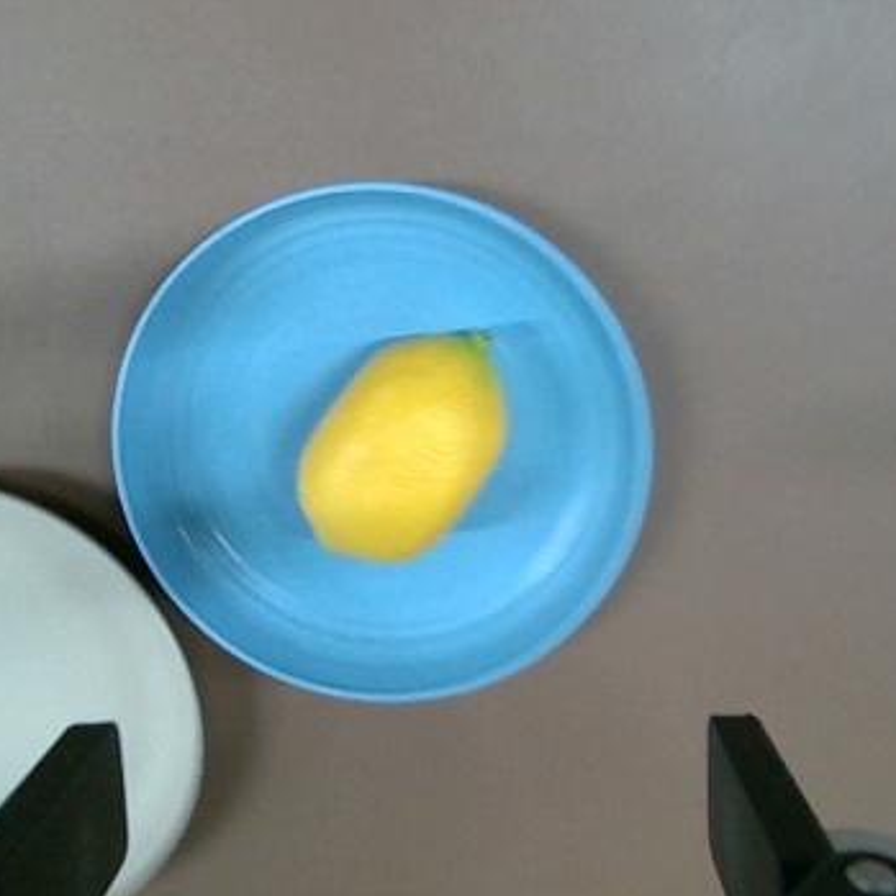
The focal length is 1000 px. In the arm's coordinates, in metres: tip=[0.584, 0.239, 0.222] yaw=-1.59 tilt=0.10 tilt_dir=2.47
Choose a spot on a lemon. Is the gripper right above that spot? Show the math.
Lemon: at (406, 445)
Spot straight below the gripper: (473, 467)
Gap right in the picture ≈ -0.019 m
Gap up in the picture ≈ 0.009 m
Picture right, in the arm's axes = (cos(yaw), sin(yaw)) = (cos(-1.59), sin(-1.59)) = (-0.019, -1.000)
Picture up, in the arm's axes = (-sin(yaw), cos(yaw)) = (1.000, -0.019)
Move = gap right × picture right + gap up × picture up = -0.019 × (-0.019, -1.000) + 0.009 × (1.000, -0.019) = (0.009, 0.019) m
Goal = tip + move = (0.584, 0.239) + (0.009, 0.019) = (0.593, 0.258) m
Length of the move = √(0.009² + 0.019²) = 0.021 m
Lined up (within 0.02 m)? 0.021 ≥ 0.02, so no
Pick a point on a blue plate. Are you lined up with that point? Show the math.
Blue plate: at (258, 329)
Spot straight below the gripper: (473, 467)
Gap right in the picture ≈ -0.082 m
Gap up in the picture ≈ 0.035 m
Picture right, in the arm's axes = (cos(yaw), sin(yaw)) = (cos(-1.59), sin(-1.59)) = (-0.019, -1.000)
Picture up, in the arm's axes = (-sin(yaw), cos(yaw)) = (1.000, -0.019)
Move = gap right × picture right + gap up × picture up = -0.082 × (-0.019, -1.000) + 0.035 × (1.000, -0.019) = (0.037, 0.081) m
Goal = tip + move = (0.584, 0.239) + (0.037, 0.081) = (0.621, 0.320) m
Length of the move = √(0.037² + 0.081²) = 0.089 m
Lined up (within 0.02 m)? 0.089 ≥ 0.02, so no
